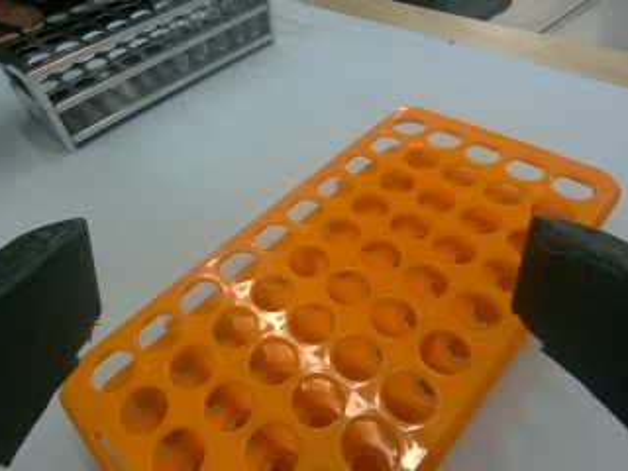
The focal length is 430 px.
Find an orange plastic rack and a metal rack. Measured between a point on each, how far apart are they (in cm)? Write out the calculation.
Orange plastic rack: pixel (313, 358), depth ≈ 15.9 cm
Metal rack: pixel (114, 53), depth ≈ 35.8 cm
Offset in the image plane ≈ 24.8 cm
Depth offset = 35.8 − 15.9 = 19.9 cm
Straight-line distance = √(offset in the image plane² + depth offset²) = √(24.8² + 19.9²) = 31.8 cm
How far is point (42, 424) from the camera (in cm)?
20.7
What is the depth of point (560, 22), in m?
1.859
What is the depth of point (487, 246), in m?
0.184
